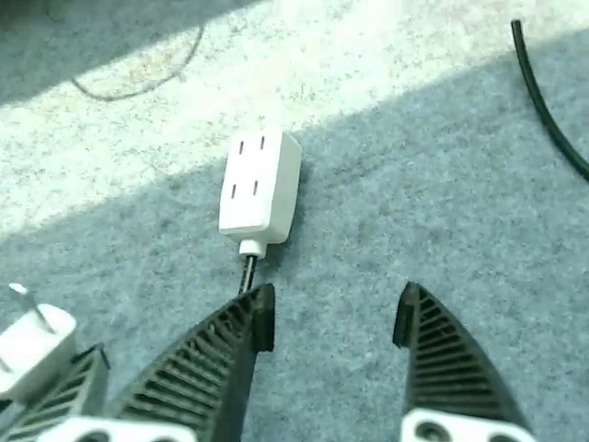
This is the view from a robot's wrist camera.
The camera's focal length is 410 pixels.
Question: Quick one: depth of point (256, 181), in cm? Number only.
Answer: 17.6

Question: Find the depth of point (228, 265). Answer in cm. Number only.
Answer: 18.9

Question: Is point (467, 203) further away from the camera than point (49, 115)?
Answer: No.

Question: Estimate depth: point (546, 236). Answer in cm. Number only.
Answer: 17.1

